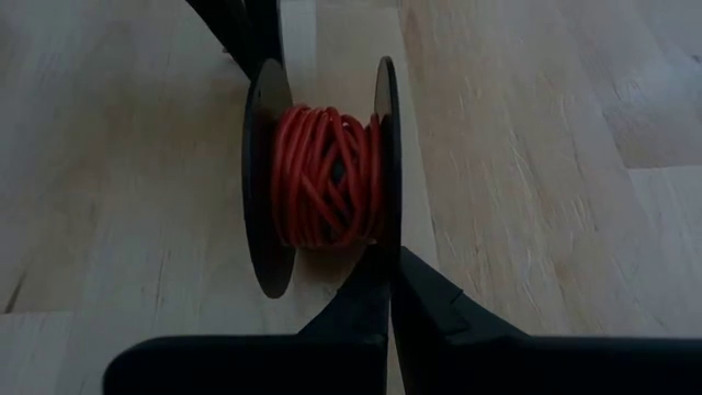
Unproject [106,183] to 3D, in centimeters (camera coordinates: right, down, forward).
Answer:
(-9.8, -0.7, 14.0)

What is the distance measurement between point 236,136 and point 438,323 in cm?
11.9

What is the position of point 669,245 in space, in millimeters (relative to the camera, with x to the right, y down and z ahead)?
(119, 17, 134)

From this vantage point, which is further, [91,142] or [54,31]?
[54,31]

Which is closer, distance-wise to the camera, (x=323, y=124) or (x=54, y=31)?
(x=323, y=124)

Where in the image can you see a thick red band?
[327,175]

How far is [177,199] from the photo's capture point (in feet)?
0.453

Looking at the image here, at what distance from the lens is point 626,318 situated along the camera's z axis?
12.3 centimetres

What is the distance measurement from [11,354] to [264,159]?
0.109 meters

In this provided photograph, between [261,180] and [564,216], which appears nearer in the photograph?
[261,180]

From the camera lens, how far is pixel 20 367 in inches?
4.47

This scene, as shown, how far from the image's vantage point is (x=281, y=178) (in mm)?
94

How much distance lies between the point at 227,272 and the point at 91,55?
12.9 centimetres

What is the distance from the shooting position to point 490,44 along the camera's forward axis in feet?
0.572

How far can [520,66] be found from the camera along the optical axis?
0.169 m

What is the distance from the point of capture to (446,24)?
0.179 metres

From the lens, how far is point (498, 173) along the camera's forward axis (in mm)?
145

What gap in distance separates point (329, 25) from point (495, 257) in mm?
134
